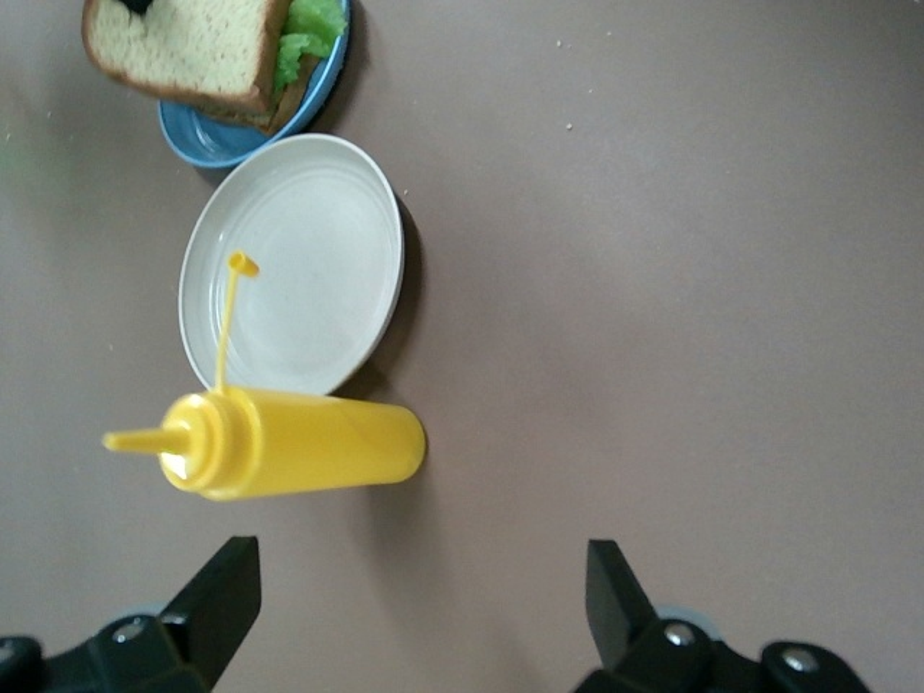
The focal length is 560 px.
Compared with the fingertips, the lettuce @ (315,22) sits off to the side by 3.8 inches to the left.
Compared with the jaws, the bread @ (204,54) is off to the left.
To line the gripper up with the yellow squeeze bottle @ (228,441), it needs to move 3.2 inches to the left.
The gripper's remaining advance to be level with the bread @ (204,54) is 11.0 inches.
The forward distance from the fingertips along the approach axis to the lettuce @ (315,22) is 10.8 inches.
The camera sees the yellow squeeze bottle @ (228,441) at a depth of 8.6 inches.
